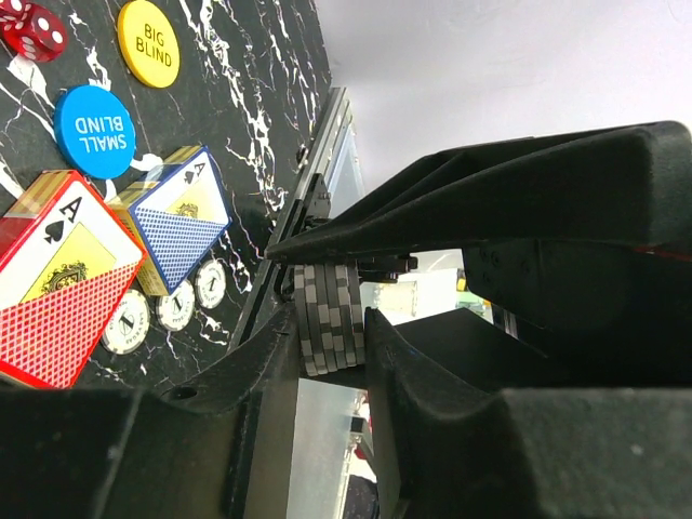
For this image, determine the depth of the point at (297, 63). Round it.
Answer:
approximately 51 cm
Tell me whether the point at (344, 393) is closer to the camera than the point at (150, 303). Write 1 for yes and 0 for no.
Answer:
0
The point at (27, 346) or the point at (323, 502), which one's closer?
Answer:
the point at (27, 346)
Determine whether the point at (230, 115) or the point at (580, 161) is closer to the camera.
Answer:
the point at (580, 161)
